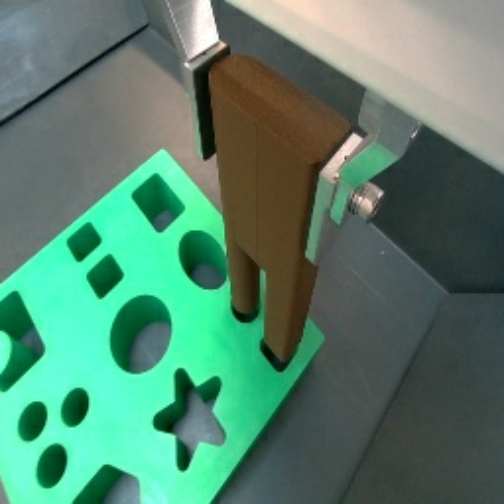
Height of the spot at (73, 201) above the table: 0.0 centimeters
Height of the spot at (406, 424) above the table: 3.0 centimeters
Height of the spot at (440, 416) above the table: 4.9 centimeters
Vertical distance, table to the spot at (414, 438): 3.9 centimeters
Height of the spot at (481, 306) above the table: 4.1 centimeters
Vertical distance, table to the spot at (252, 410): 5.2 centimeters
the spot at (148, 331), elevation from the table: 0.0 centimeters
